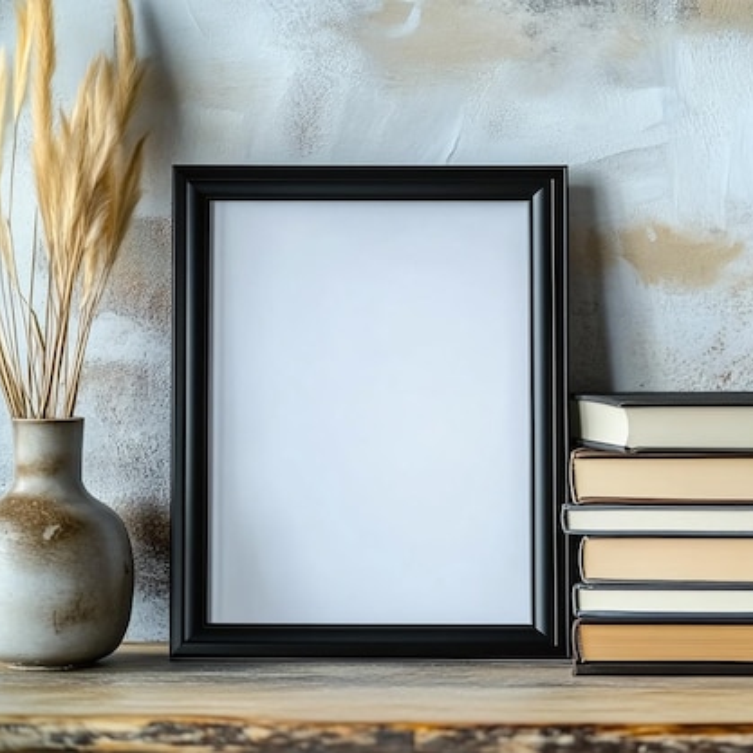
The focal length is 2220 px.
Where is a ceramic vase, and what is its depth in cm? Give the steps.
Pixel: (46, 560)
Edge pixels: (44, 667), (47, 419)
Size in pixels = √((47 - 44)² + (667 - 419)²) = 248 px
Physical size ≈ 14.6 cm
Distance from the camera = focal length · physical size / size in pixels = 2220 · 14.6 / 248 = 130.7 cm
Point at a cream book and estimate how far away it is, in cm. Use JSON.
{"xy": [714, 477], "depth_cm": 130.0}
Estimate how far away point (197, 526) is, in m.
1.36
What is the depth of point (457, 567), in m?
1.37
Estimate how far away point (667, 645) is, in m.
1.30
